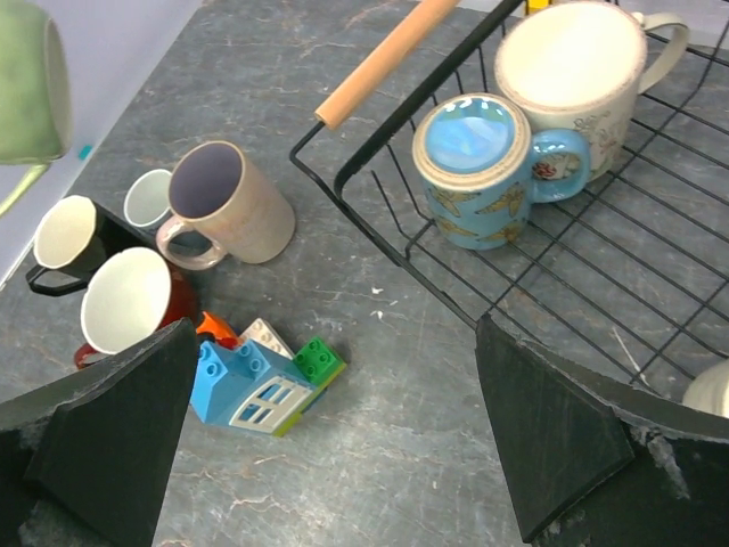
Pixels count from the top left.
Point to the dark red mug. -> (133, 302)
Depth reading at the blue patterned mug (cm)? No need to be exact. Number only. -> 35
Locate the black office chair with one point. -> black office chair not visible
Estimate how far from the lens the taller cream mug is. Use cm. No need to be exact. Number only. -> 35
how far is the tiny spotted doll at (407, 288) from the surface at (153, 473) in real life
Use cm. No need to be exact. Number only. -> no tiny spotted doll in this image
Quick one: depth of the surface at (492, 26) (cm)? No need to be exact. Number only. -> 38
